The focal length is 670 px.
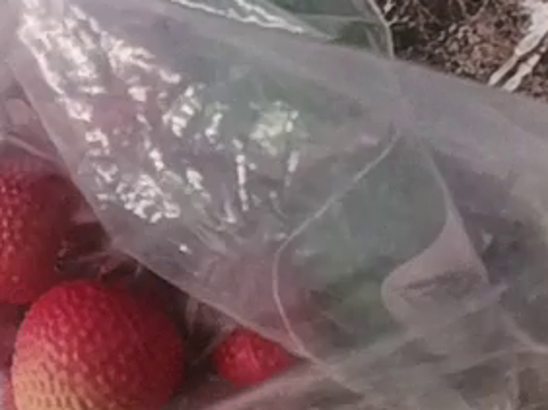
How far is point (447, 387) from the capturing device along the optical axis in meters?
0.139

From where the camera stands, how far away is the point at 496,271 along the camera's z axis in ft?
0.468

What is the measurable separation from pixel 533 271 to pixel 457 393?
3.2 centimetres

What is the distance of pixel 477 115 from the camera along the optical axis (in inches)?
6.39

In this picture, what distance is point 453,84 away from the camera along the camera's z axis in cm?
17.3

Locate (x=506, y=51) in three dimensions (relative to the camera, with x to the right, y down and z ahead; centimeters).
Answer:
(6.3, -4.1, 16.9)

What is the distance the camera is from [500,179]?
0.149 meters

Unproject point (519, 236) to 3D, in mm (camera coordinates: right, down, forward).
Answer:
(54, 8, 142)

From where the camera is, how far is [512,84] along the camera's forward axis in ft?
0.537

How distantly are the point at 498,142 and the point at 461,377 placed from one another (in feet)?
0.187

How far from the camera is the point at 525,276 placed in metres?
0.139

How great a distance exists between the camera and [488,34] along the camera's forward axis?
6.90 inches

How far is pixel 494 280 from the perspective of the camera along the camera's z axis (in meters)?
0.142

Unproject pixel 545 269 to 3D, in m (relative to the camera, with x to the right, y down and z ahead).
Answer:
(0.058, 0.015, 0.137)

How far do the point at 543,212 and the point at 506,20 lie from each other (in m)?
0.063
